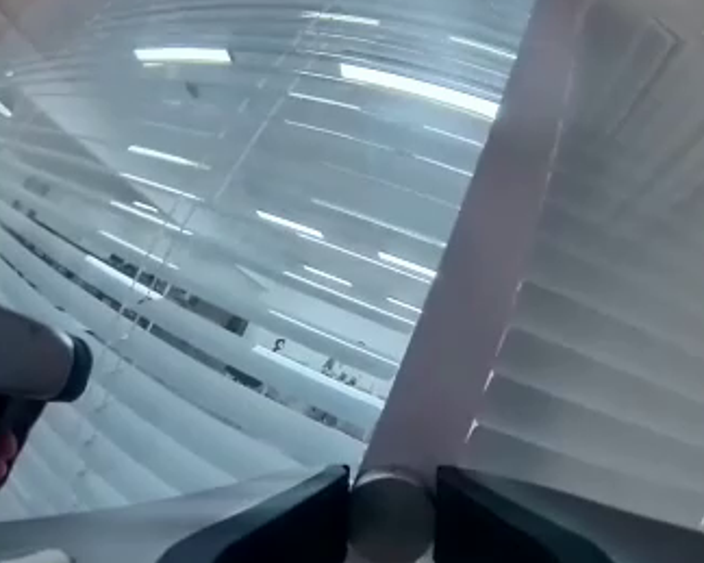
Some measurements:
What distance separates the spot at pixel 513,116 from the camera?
about 13.6 centimeters

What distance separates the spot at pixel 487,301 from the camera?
about 11.5 centimeters

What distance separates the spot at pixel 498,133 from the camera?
about 13.4 centimeters

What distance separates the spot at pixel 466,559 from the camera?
about 7.1 centimeters

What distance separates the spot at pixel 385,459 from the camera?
about 10.6 centimeters

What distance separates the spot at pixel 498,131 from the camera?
about 13.5 centimeters

